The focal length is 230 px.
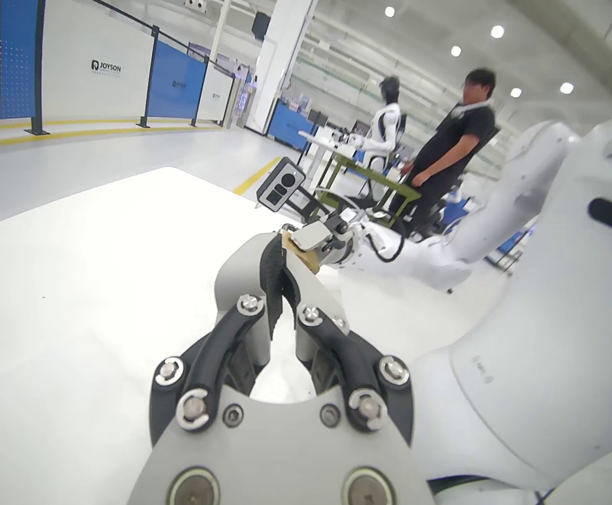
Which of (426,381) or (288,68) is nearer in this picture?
(426,381)

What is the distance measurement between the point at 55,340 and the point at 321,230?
30.8 centimetres

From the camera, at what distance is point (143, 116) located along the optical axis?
293.9cm

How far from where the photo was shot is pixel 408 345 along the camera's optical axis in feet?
5.244

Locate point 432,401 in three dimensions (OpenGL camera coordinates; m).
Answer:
(0.217, -0.221, -0.332)

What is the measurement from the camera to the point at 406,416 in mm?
62

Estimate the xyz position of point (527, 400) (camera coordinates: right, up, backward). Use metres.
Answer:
(0.272, -0.166, -0.234)

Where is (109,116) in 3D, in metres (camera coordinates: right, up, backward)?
(-2.070, 1.596, -2.469)

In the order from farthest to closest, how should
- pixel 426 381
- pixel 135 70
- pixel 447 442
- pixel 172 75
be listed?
pixel 172 75 > pixel 135 70 > pixel 426 381 > pixel 447 442

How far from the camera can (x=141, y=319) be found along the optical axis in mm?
293

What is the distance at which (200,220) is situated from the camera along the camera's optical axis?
1.773 feet

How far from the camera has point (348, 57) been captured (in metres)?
4.583

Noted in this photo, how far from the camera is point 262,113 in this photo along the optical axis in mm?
4626

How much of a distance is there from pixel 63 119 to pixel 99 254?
2.802m

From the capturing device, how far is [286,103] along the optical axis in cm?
512.7

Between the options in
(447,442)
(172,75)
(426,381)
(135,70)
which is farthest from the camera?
(172,75)

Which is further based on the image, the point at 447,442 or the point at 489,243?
the point at 489,243

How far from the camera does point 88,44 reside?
1824mm

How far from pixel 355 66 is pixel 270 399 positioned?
6204mm

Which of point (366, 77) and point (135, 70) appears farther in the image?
point (366, 77)

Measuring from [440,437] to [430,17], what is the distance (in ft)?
18.335

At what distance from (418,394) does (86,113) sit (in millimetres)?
3409

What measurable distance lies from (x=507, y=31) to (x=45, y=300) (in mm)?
5505
